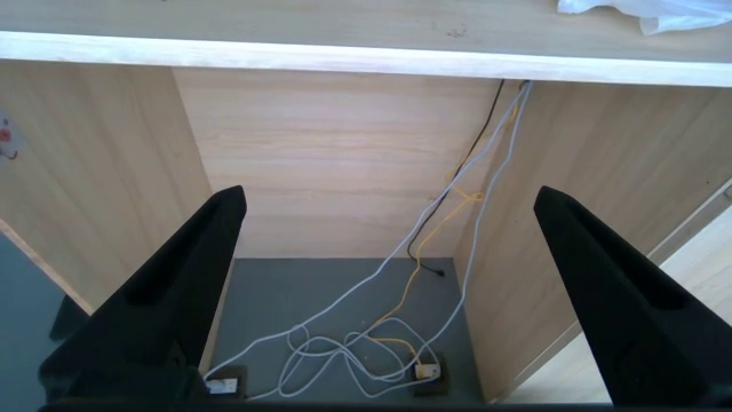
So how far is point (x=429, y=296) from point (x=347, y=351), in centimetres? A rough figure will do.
About 33 cm.

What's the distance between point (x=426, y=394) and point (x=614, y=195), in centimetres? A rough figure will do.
About 77 cm.

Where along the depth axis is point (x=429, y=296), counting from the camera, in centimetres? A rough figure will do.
About 128 cm.

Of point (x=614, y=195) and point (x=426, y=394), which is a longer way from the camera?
Point (x=426, y=394).

